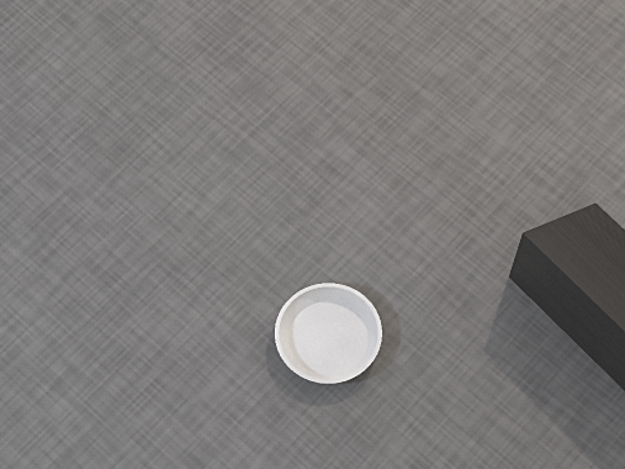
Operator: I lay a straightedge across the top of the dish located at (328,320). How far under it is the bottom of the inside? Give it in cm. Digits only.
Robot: 0.9
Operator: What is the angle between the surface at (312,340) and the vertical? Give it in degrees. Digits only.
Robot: 90
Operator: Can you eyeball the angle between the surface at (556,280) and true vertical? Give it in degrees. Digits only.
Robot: 0
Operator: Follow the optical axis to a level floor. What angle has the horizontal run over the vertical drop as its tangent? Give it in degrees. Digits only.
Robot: 25
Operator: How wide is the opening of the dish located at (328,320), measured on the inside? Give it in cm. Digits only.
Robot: 5.6
